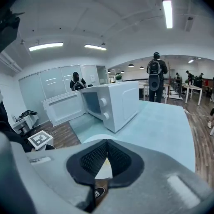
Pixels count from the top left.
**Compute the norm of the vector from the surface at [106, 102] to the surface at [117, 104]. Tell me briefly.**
About 5.3 cm.

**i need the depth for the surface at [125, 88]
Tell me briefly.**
Estimated at 30.9 cm.

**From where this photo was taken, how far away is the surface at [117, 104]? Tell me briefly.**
That's 28.5 cm.

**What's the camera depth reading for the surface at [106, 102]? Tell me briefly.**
I'd estimate 27.8 cm.

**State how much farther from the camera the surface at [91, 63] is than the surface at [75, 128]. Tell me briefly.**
Estimated 310.7 cm.

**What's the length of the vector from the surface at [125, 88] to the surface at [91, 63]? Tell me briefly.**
roughly 436.6 cm

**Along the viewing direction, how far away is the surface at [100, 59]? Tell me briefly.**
About 389.0 cm.

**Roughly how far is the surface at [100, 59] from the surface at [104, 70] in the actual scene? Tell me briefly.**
Approximately 86.5 cm.

